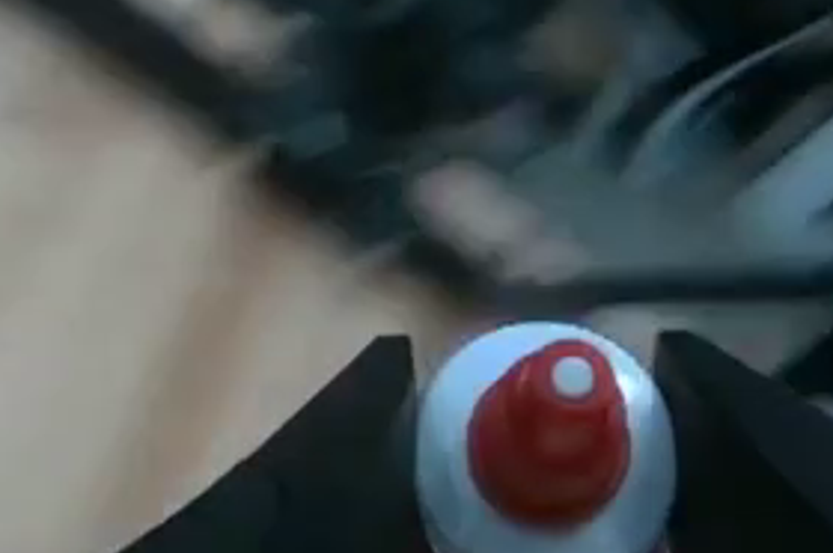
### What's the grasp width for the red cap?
15 millimeters

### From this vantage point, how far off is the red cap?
90 millimeters

